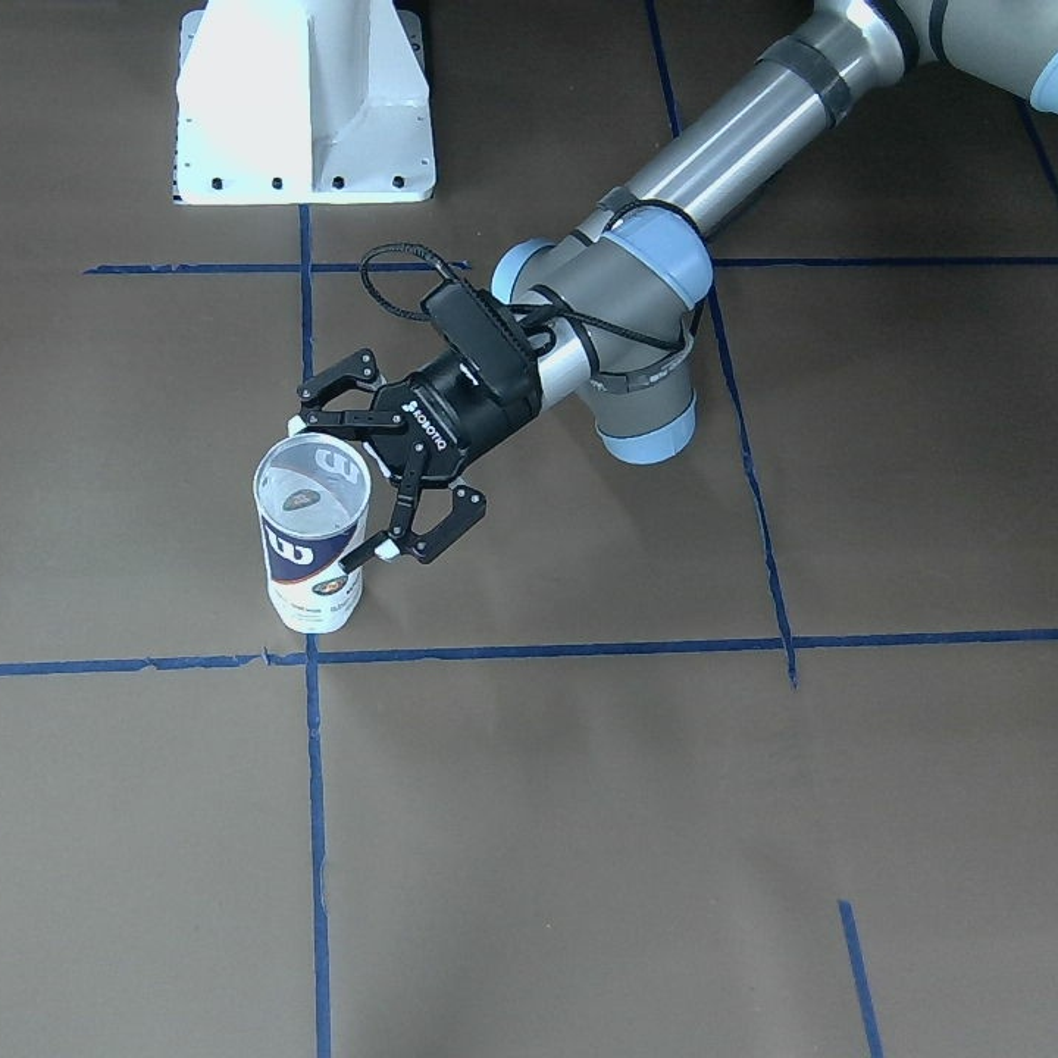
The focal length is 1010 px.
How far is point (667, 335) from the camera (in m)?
0.700
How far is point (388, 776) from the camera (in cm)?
80.2
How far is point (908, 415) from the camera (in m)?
0.961
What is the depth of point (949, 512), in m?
0.919
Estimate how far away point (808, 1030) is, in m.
0.728
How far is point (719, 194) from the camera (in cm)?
81.1
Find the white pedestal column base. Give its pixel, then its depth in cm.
(279, 102), 99.8 cm
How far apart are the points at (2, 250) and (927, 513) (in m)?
0.905
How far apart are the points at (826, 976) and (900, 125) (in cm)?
89.6
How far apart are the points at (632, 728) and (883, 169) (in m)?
0.690
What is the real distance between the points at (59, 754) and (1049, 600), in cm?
84.8
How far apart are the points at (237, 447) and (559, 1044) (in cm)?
54.6
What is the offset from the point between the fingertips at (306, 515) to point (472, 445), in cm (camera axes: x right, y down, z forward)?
11.1, -4.5, -1.6
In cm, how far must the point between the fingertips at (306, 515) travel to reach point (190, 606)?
20.6
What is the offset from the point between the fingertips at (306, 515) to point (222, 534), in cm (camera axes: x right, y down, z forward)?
-8.6, 1.2, 18.9
